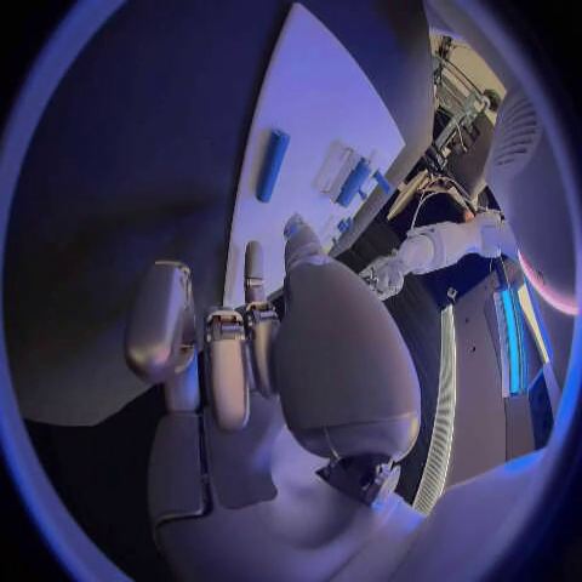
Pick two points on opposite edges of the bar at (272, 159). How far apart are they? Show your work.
Actual span ≈ 4.8 cm
Opposite edges: (261, 201), (281, 131)
Apparent span = √((281 - 261)² + (201 - 131)²) = 73 px
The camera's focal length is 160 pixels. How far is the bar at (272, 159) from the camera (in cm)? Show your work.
Depth = focal length × actual span / apparent span = 160 × 4.8 / 73 = 10.5 cm
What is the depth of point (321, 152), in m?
0.151
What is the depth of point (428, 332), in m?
1.683
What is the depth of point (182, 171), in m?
0.082
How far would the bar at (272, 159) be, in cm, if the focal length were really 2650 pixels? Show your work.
Depth = focal length × actual span / apparent span = 2650 × 4.8 / 73 = 174.2 cm
